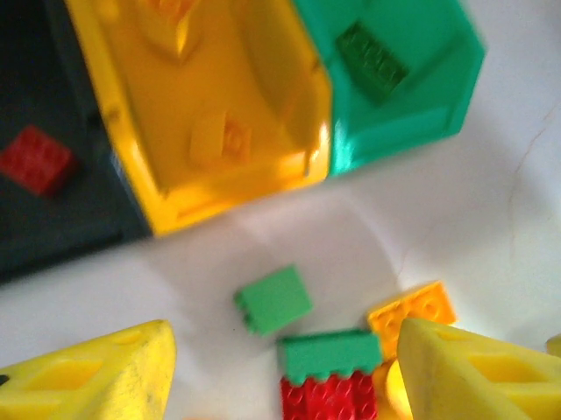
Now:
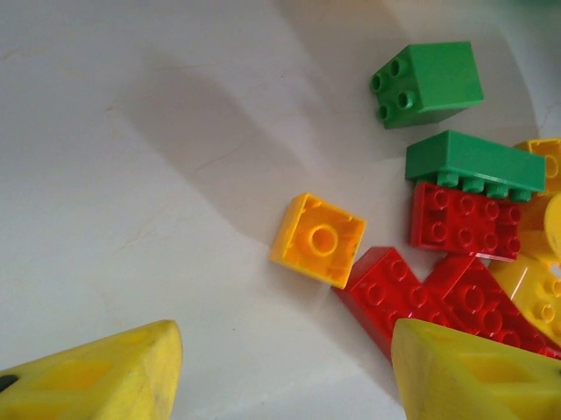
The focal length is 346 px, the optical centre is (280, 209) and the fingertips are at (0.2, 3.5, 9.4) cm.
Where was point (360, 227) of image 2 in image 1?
out of view
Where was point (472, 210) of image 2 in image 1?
[325, 394]
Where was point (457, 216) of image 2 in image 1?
[313, 403]
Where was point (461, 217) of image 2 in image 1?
[316, 402]
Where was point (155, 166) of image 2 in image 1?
out of view
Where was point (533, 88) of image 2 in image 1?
[386, 242]
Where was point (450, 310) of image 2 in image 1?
out of view
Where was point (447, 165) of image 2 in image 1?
[290, 373]
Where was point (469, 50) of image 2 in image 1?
[293, 272]
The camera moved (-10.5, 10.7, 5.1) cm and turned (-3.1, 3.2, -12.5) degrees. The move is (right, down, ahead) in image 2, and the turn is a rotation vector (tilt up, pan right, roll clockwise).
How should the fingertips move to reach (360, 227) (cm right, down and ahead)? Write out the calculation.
In image 1: out of view, so can't triangulate
Depth by eye ≈ 15.2 cm
Right of the camera = (x − centre x) × depth / focal length = (360 − 280) × 15.2 / 346 = 3.5 cm
Down from the camera = (y − centre y) × depth / focal length = (227 − 209) × 15.2 / 346 = 0.8 cm
Offset = (right, down, depth) − fingertips = (3.5, 0.8, 15.2) − (0.2, 3.5, 9.4) = (3.3, -2.7, 5.8) cm
Would the fingertips close on that exact spot? no
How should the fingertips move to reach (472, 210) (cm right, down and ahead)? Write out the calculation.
In image 1: (325, 394)
Lens distortion: small
With the camera's turn undone = (325, 394) rotated by (3.1, -3.2, 12.5) degrees = (267, 373)
Disparity in x = 267 − 472 = -205 px
Pixels from centre = 267 − 280 = -13 px
Depth = (focal length × move right − pixels from centre × move ahead) / disparity = (346 × (-10.5) − (-13) × 5.1) / (-205) = (-3633 − (-66.3)) / (-205) = -3566.7 / (-205) = 17.4 cm
Right of the camera = (x − centre x) × depth / focal length = (472 − 280) × 17.4 / 346 = 9.7 cm
Down from the camera = (y − centre y) × depth / focal length = (210 − 209) × 17.4 / 346 = 0.1 cm
Offset = (right, down, depth) − fingertips = (9.7, 0.1, 17.4) − (0.2, 3.5, 9.4) = (9.5, -3.4, 8.0) cm
Would the fingertips close on that exact spot? no
